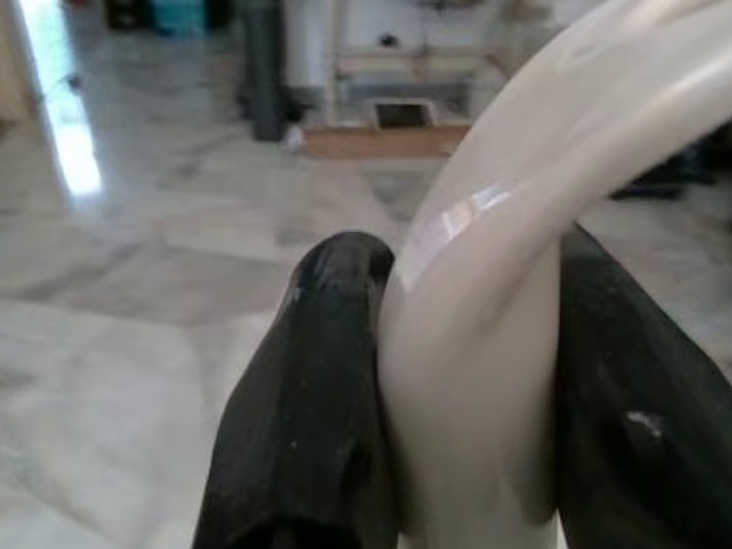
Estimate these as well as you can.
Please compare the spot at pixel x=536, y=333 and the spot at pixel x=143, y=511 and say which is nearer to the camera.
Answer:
The spot at pixel x=536, y=333.
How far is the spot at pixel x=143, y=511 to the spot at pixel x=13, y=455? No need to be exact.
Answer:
10 inches.
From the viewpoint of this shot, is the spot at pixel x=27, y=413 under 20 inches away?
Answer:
No.
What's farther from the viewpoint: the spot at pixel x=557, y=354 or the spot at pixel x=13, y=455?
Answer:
The spot at pixel x=13, y=455.
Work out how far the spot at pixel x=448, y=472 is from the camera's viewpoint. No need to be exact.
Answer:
3 inches.
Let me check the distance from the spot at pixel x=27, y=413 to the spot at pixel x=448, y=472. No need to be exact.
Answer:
46 inches.
